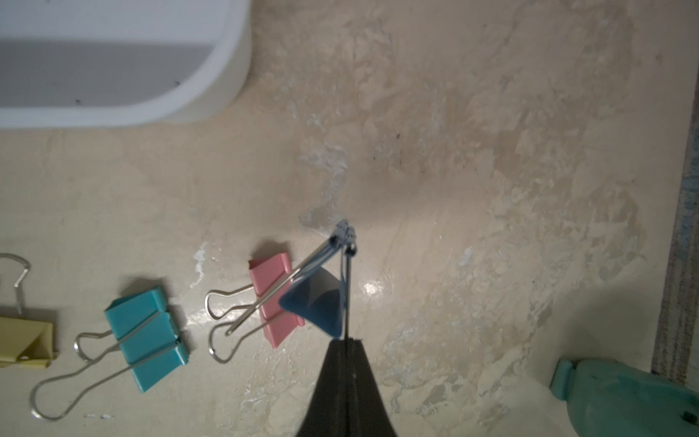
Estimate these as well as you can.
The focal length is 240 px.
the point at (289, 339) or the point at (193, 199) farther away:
the point at (289, 339)
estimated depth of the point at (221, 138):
15 cm
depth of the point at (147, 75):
13 cm
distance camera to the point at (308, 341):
18 cm
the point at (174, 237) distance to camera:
15 cm
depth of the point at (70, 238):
14 cm
